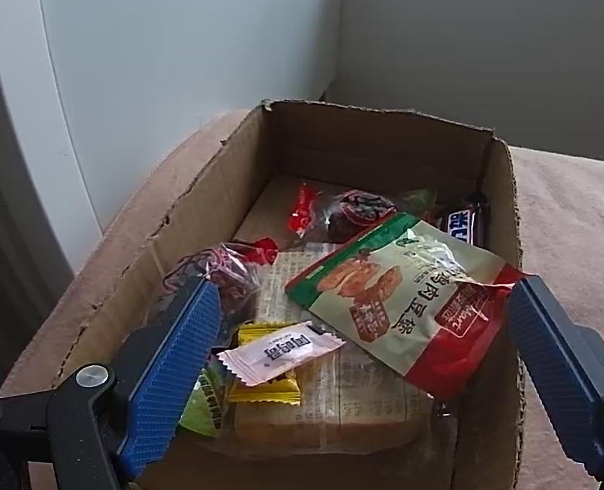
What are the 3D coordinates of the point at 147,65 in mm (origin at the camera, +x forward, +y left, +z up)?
(291, 111, 120)

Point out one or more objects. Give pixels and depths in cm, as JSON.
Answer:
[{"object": "pink sachet", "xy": [278, 349], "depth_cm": 18.0}, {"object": "wrapped bread", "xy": [327, 410], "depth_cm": 17.0}, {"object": "green-and-red snack bag", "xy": [411, 298], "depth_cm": 18.8}, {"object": "cardboard box", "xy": [492, 470], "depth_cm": 14.7}]

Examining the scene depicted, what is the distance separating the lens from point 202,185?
253 mm

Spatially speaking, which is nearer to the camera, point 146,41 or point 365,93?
point 146,41

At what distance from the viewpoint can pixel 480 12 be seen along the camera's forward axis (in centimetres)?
64.7

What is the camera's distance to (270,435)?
17.2 cm

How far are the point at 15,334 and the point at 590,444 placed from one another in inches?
17.35

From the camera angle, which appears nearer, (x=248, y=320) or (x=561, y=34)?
(x=248, y=320)

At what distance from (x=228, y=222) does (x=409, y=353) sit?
15.4cm

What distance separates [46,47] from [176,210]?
109 mm

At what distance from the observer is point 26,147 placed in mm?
197

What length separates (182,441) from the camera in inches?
7.92

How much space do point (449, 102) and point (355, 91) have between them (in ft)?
0.584

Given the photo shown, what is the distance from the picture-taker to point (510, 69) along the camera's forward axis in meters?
0.693

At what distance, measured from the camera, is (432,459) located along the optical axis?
0.625ft

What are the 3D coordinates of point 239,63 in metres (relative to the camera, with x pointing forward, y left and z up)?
(0.429, 0.066, 0.177)

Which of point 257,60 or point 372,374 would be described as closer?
point 372,374

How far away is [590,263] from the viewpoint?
0.272 m
